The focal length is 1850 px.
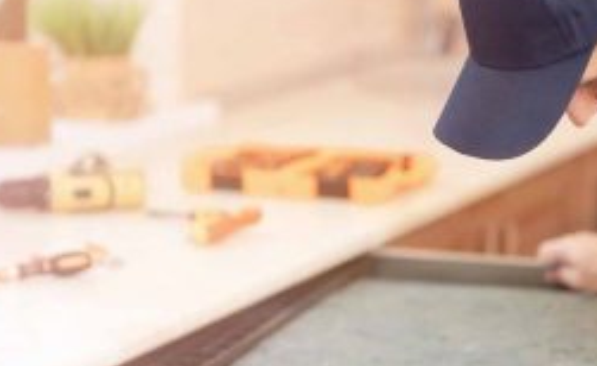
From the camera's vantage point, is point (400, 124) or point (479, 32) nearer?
point (479, 32)

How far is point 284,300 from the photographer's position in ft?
6.14

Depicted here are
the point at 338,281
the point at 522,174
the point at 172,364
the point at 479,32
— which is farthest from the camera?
the point at 522,174

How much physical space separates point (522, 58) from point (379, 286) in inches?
25.8

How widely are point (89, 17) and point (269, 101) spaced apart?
51 centimetres

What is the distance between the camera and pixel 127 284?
1.74 meters

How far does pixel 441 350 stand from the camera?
5.60ft

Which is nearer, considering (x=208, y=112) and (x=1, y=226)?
(x=1, y=226)

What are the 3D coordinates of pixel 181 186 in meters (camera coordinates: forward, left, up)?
(2.21, 0.14, 0.00)

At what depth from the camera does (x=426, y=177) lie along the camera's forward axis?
2.21m

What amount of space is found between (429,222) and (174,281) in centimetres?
48

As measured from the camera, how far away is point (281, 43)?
9.74 ft

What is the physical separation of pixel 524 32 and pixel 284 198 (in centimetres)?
86

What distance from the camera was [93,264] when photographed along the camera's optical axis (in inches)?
71.2

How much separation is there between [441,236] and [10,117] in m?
0.55

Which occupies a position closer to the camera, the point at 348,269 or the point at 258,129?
the point at 348,269

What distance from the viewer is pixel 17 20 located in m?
2.43

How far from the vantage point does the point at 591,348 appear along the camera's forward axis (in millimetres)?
1722

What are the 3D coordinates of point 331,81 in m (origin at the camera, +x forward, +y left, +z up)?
(3.12, -0.06, 0.17)

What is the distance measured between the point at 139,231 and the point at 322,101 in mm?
976

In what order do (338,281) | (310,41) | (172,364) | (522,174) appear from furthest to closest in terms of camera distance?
(310,41) → (522,174) → (338,281) → (172,364)

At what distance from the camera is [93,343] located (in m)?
1.53

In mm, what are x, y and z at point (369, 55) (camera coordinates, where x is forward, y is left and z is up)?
(3289, -127, 226)
